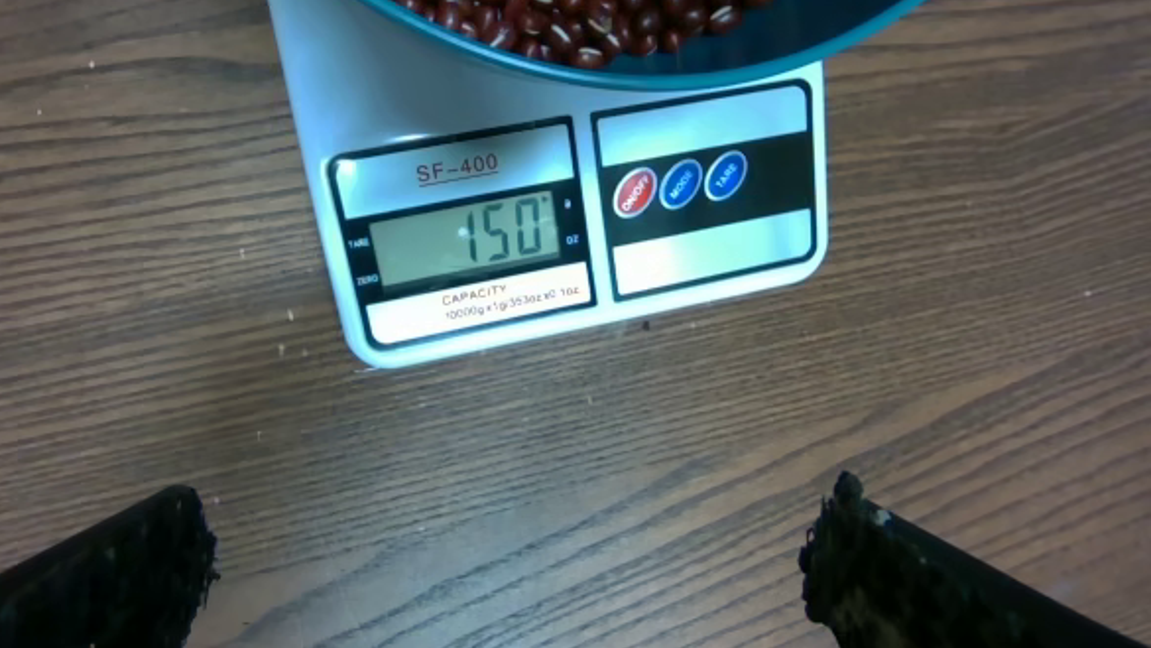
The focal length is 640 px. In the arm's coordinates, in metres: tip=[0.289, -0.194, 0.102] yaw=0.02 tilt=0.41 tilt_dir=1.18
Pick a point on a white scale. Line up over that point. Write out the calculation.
White scale: pixel (463, 239)
Going straight down, the gripper lands at: (462, 374)
Gap right in the picture ~ -0.002 m
Gap up in the picture ~ 0.043 m
Picture right, in the arm's axes = (cos(yaw), sin(yaw)) = (cos(0.02), sin(0.02)) = (1.000, 0.020)
Picture up, in the arm's axes = (-sin(yaw), cos(yaw)) = (-0.020, 1.000)
Move = gap right * picture right + gap up * picture up = -0.002 * (1.000, 0.020) + 0.043 * (-0.020, 1.000) = (-0.003, 0.043) m
Target = tip + move = (0.289, -0.194) + (-0.003, 0.043) = (0.286, -0.151) m
Length of the move = sqrt((-0.003)**2 + 0.043**2) = 0.043 m
Already lined up (within 0.02 m)? 0.043 >= 0.02, so no
